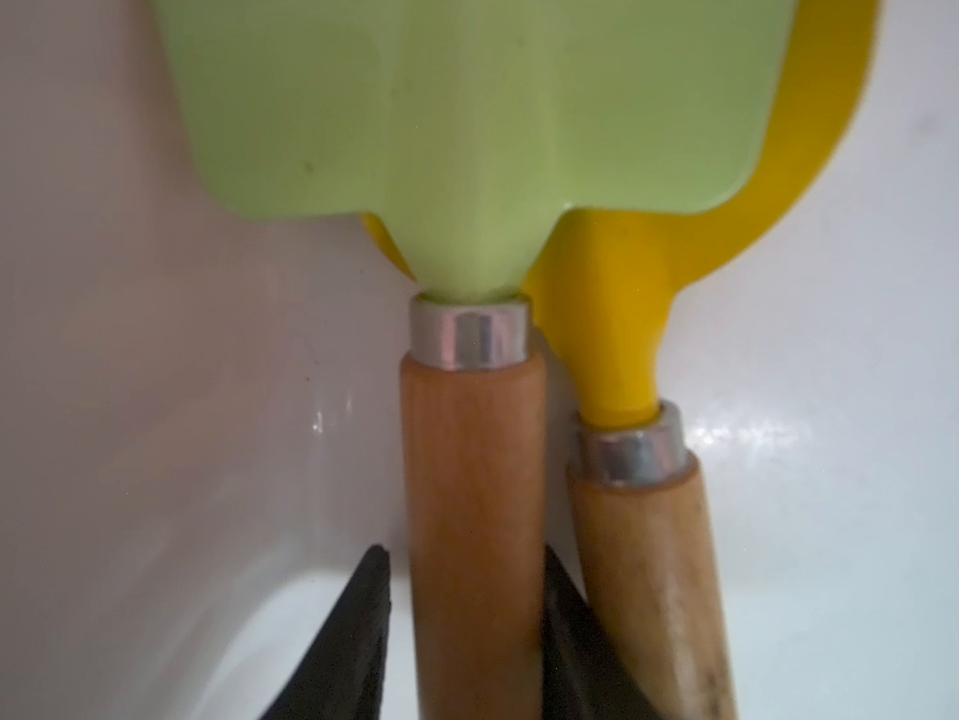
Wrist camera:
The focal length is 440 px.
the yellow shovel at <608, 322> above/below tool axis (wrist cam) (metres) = 0.058 up
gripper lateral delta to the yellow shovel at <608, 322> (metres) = 0.023 right
